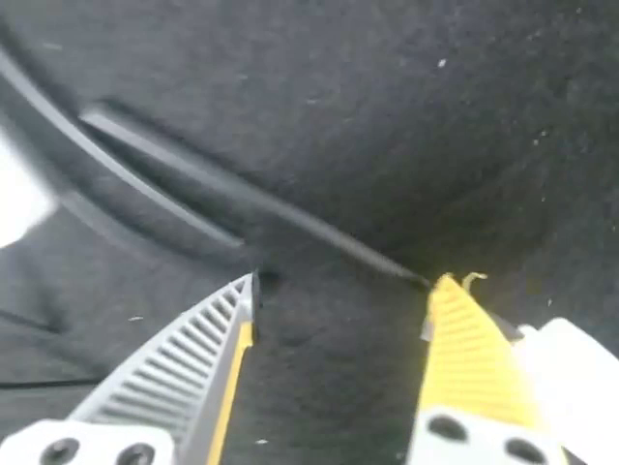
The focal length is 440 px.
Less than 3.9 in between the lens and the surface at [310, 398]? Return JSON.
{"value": false}
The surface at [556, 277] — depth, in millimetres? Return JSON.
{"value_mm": 136}
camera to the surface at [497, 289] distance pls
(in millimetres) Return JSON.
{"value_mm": 136}
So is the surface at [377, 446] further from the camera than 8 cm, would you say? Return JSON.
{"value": true}
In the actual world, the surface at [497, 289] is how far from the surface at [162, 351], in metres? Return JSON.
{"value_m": 0.100}
